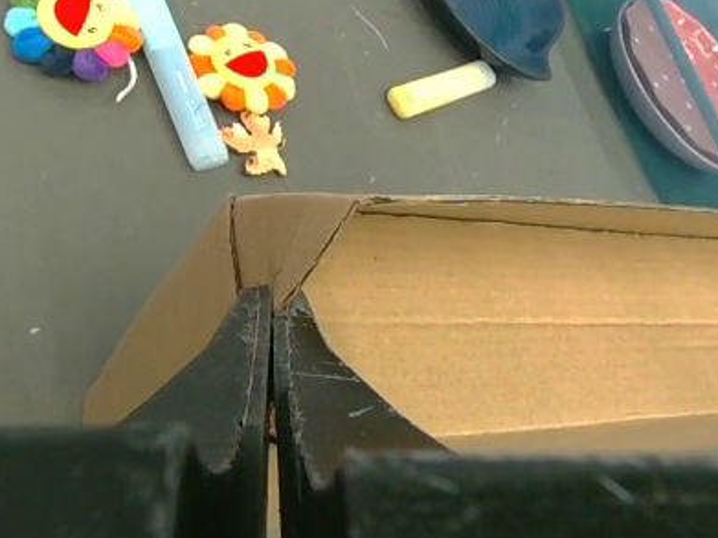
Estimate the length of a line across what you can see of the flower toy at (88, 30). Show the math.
Real size ≈ 7.1 cm
Edges: (9, 1), (138, 49)
Apparent size = √((138 - 9)² + (49 - 1)²) = 138 px
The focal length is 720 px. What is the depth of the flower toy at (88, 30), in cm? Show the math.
Distance = focal length × real size / apparent size = 720 × 7.1 / 138 = 37.0 cm
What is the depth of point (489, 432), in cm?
18.7
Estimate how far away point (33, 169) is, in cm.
35.0
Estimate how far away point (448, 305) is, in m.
0.204
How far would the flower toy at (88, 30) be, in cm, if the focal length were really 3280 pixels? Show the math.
Distance = focal length × real size / apparent size = 3280 × 7.1 / 138 = 168.8 cm
